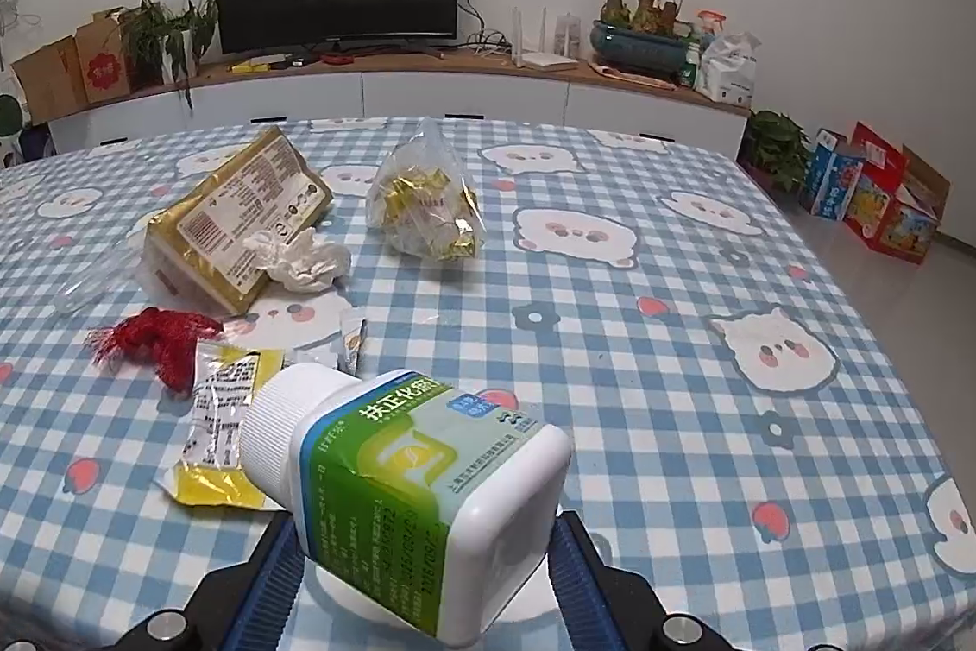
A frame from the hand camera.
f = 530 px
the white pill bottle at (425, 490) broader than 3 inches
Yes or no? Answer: no
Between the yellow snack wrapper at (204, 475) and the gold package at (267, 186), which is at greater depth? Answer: I'd go with the gold package.
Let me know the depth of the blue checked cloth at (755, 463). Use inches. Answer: Its depth is about 9.8 inches.
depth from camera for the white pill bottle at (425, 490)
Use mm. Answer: Around 88 millimeters.
